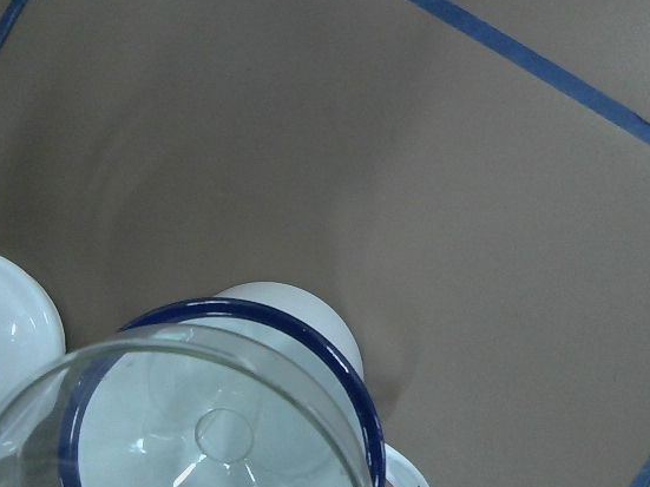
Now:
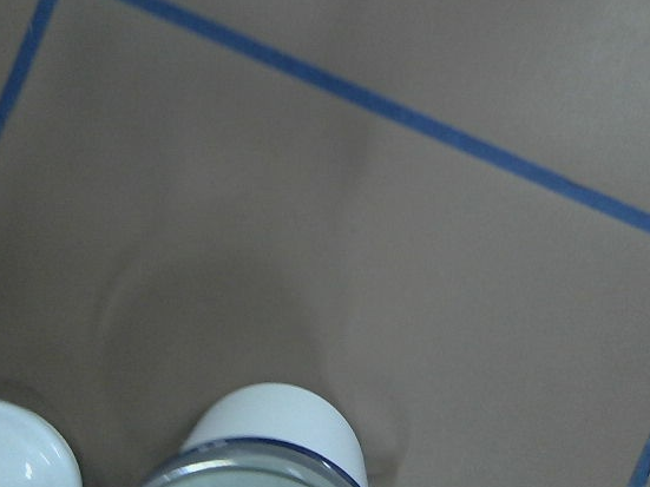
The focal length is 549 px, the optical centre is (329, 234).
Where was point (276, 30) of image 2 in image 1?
out of view
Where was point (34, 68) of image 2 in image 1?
out of view
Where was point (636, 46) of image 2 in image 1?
out of view
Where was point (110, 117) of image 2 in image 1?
out of view
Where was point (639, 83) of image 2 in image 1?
out of view
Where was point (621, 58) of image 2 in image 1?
out of view
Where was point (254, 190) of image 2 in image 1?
out of view
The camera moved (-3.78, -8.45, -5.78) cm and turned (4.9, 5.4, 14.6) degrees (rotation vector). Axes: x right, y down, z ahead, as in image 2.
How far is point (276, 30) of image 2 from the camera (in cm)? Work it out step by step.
Same point in image 1: out of view, so can't triangulate
Depth: about 33.2 cm
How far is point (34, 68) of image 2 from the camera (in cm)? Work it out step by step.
Same point in image 1: out of view, so can't triangulate
Depth: about 32.9 cm
